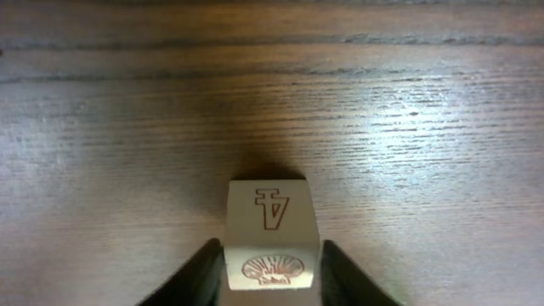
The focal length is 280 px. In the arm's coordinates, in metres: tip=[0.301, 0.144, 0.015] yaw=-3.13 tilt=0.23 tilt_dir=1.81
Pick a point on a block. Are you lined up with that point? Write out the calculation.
Block: pixel (273, 234)
Where the gripper would land: (269, 253)
Offset right in the picture ≈ 0.001 m
Offset up in the picture ≈ 0.012 m
Picture right, in the arm's axes = (cos(yaw), sin(yaw)) = (cos(-3.13), sin(-3.13)) = (-1.000, -0.012)
Picture up, in the arm's axes = (-sin(yaw), cos(yaw)) = (0.012, -1.000)
Move = offset right × picture right + offset up × picture up = 0.001 × (-1.000, -0.012) + 0.012 × (0.012, -1.000) = (-0.001, -0.012) m
New position = tip + move = (0.301, 0.144) + (-0.001, -0.012) = (0.300, 0.132) m
Length of the move = √((-0.001)² + (-0.012)²) = 0.012 m
Lined up (within 0.02 m)? 0.012 < 0.02, so yes
